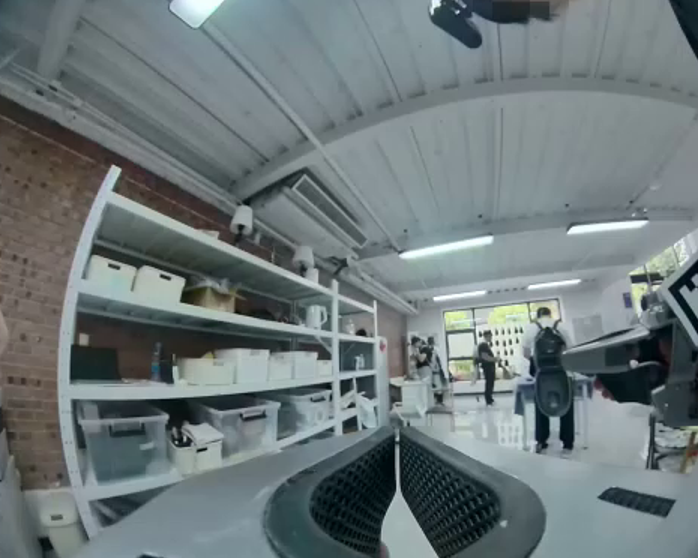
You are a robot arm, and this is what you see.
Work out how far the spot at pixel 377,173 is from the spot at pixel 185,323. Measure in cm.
Roughly 209.8 cm in a straight line.
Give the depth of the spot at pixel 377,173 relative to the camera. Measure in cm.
About 218.6 cm from the camera.
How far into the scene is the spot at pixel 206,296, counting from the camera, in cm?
It's 133.0 cm away.
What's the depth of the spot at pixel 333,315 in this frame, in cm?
That's 232.0 cm.
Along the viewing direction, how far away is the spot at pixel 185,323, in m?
That's 1.547 m.
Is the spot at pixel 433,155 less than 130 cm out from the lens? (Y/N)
N
